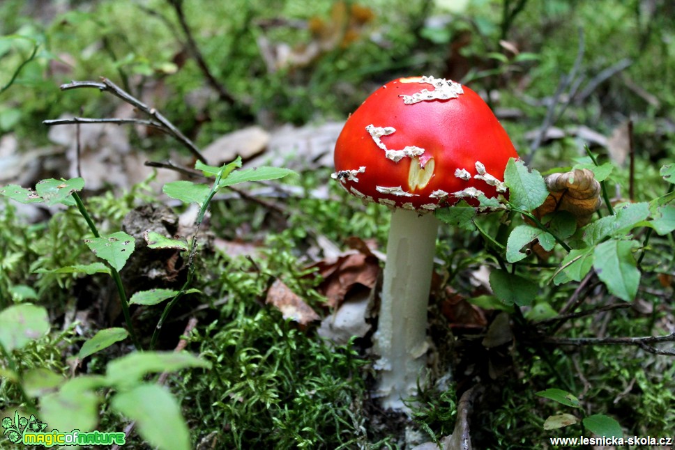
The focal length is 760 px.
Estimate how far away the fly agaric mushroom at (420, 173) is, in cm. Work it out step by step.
Edge pixels: (498, 120), (378, 395)
Real size ≈ 10.6 cm
Size in pixels = √((498 - 378)² + (395 - 120)²) = 300 px
Depth = focal length × real size / size in pixels = 760 × 10.6 / 300 = 26.9 cm
